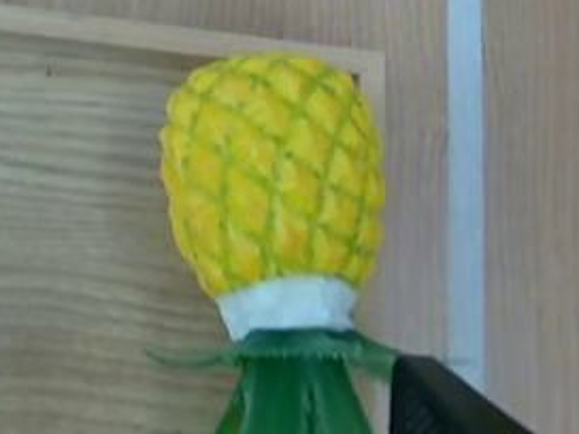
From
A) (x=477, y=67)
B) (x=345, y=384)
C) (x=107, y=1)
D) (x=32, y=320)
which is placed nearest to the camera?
(x=345, y=384)

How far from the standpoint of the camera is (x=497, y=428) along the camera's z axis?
9.2 centimetres

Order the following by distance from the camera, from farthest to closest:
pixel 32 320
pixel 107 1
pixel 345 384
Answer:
pixel 107 1, pixel 32 320, pixel 345 384

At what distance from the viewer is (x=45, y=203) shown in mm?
236

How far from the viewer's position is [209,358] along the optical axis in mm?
237

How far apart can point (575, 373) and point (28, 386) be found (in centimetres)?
16.8

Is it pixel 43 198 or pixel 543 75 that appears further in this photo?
pixel 543 75

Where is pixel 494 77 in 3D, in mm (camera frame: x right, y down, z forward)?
(69, -47, 279)

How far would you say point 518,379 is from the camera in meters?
0.264

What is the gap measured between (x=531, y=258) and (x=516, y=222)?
0.013 m

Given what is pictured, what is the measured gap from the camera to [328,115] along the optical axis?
198 mm

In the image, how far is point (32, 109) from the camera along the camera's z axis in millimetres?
239

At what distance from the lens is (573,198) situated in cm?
27.8

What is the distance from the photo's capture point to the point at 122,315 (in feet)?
0.772

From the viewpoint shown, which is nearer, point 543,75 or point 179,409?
point 179,409

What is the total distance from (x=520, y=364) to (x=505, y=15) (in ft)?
0.385

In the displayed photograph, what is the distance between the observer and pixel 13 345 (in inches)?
9.00

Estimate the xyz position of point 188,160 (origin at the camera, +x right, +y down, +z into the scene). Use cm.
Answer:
(-2.5, -1.4, 19.8)

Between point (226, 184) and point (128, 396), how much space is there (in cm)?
7.7

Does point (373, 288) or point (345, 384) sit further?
point (373, 288)

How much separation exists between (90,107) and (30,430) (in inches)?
3.68

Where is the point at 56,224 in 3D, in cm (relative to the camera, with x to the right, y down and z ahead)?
(-6.7, 0.2, 23.5)

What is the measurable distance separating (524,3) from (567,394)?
132 mm
